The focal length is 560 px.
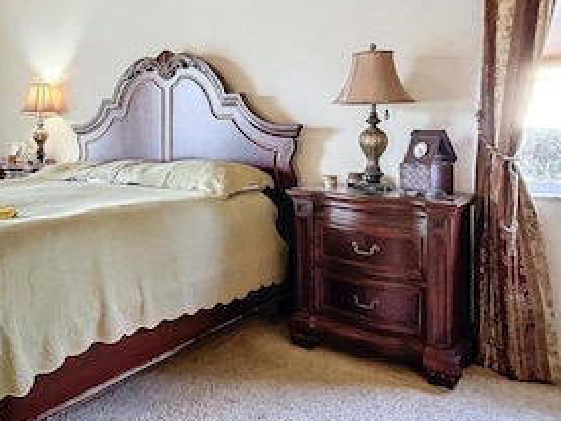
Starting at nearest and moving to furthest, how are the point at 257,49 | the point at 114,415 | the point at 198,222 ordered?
the point at 114,415 < the point at 198,222 < the point at 257,49

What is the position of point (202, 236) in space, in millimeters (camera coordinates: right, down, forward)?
(-404, 116, 2739)

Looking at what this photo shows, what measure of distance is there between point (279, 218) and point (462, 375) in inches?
47.5

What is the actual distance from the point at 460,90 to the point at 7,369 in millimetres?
2397

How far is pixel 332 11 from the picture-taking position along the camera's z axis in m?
3.22

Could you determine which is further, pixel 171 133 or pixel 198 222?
pixel 171 133

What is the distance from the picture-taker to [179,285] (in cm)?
260

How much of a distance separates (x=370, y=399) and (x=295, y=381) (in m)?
0.33

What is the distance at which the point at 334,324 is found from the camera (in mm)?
3013

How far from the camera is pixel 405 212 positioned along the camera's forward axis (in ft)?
9.01

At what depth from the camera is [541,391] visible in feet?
9.17

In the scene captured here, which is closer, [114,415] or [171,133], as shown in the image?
[114,415]

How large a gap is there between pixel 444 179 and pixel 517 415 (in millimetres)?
1017

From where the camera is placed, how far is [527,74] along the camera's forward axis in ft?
8.85

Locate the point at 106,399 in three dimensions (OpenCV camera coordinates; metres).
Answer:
(-0.76, 0.79, 2.41)

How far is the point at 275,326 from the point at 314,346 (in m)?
0.33

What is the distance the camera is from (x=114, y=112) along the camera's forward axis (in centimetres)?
416

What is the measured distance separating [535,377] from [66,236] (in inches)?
84.7

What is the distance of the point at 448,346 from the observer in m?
2.75

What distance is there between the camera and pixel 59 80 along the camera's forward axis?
4.61 metres

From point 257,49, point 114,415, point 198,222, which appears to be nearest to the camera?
point 114,415

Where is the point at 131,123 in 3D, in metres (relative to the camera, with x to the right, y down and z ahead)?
(-1.16, -0.67, 4.07)
